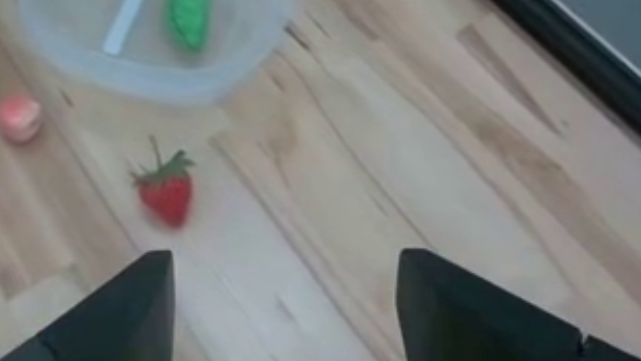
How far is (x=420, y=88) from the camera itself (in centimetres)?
48.5

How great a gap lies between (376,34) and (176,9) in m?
0.148

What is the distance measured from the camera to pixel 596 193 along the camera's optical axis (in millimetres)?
466

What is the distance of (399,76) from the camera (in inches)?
19.17

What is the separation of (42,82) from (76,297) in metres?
0.156

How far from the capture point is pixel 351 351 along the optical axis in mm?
391

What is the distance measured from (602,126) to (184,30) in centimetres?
29.2

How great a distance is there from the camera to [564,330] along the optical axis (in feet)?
0.265

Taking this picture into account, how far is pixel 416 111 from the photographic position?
1.560ft

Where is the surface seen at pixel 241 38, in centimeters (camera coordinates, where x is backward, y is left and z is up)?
(-47.7, 5.7, 10.1)

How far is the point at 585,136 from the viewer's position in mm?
485

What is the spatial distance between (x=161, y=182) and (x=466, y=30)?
0.260 metres

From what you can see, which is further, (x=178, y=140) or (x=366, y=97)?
(x=366, y=97)

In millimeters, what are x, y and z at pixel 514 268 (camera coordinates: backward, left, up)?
(-432, -115, -53)

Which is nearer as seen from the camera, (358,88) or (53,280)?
(53,280)

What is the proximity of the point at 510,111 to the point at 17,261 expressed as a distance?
33.8cm

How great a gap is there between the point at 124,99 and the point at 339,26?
6.55 inches

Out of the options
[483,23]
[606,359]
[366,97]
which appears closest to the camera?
[606,359]

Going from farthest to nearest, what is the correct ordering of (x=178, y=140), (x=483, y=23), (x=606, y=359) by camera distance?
1. (x=483, y=23)
2. (x=178, y=140)
3. (x=606, y=359)

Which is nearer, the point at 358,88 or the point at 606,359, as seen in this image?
the point at 606,359

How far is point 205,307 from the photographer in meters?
0.388

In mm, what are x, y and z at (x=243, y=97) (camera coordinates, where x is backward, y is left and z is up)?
(-459, 54, 57)

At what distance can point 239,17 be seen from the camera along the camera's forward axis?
486 mm
